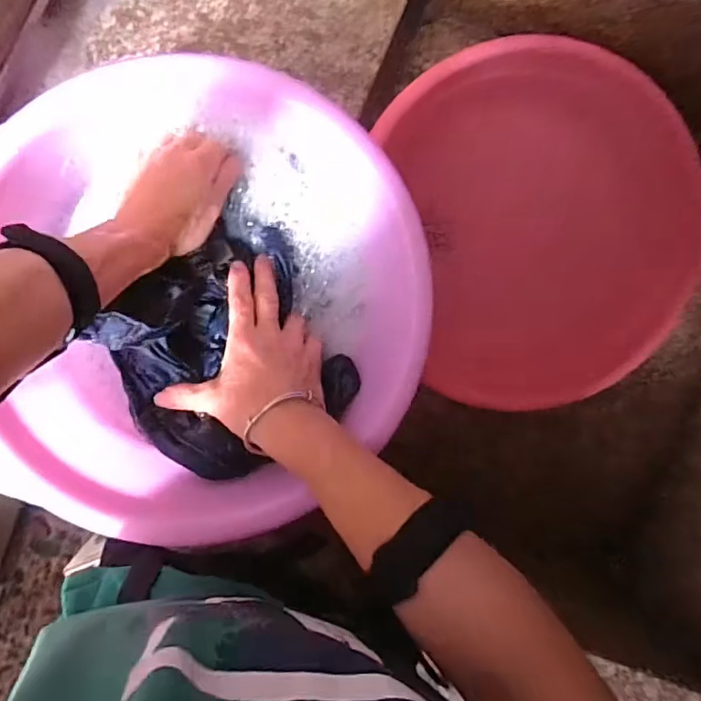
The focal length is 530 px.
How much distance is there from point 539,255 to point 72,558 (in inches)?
24.93

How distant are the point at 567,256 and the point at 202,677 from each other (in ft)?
1.95

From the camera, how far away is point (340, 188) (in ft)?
1.36

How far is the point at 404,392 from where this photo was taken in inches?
15.53

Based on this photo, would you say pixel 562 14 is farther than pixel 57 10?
Yes

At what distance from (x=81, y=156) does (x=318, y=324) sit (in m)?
0.23

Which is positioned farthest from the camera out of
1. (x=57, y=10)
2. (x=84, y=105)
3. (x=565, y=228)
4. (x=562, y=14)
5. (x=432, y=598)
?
(x=565, y=228)

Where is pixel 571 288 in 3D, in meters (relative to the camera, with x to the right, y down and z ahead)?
(0.259, -0.076, 0.643)

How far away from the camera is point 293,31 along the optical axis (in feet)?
1.55

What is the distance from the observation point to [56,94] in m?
0.34

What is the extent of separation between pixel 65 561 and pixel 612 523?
2.015 feet

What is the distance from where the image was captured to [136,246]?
0.33 meters

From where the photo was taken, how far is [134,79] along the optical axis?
359mm

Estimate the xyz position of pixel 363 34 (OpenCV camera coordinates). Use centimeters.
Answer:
(1.2, -30.6, 49.0)

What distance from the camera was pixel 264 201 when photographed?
0.42m

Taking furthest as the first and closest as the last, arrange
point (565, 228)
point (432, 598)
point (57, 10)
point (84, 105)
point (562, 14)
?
point (565, 228) → point (562, 14) → point (57, 10) → point (84, 105) → point (432, 598)

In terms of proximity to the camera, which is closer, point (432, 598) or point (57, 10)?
point (432, 598)

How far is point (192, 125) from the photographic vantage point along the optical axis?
0.39 metres

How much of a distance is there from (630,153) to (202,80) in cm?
42.9

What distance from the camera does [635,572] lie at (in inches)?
25.08

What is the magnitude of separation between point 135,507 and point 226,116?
29.5 cm

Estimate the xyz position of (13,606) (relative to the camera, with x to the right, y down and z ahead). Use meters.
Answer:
(-0.326, 0.245, 0.500)

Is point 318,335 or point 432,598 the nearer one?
point 432,598
